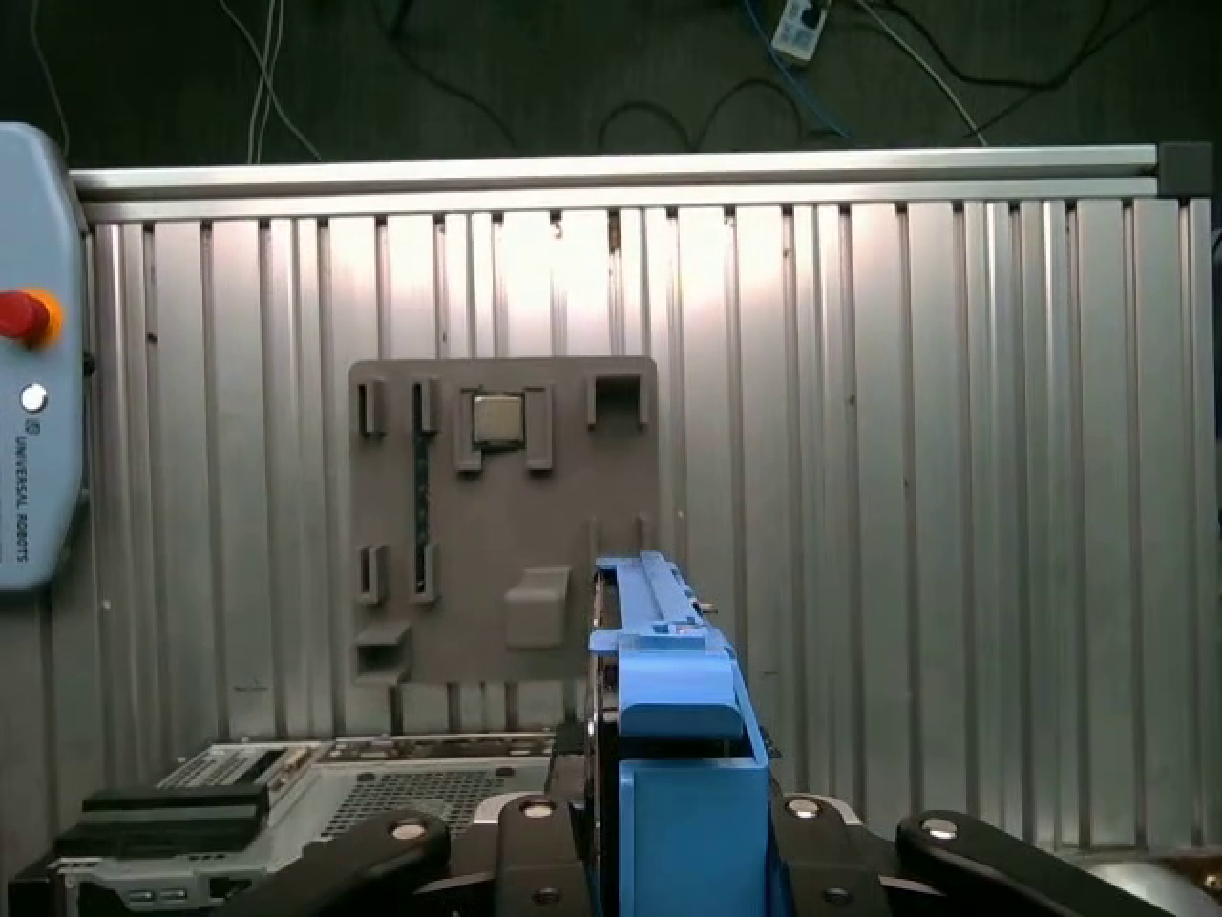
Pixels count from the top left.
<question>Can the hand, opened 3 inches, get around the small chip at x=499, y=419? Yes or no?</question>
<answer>Yes.</answer>
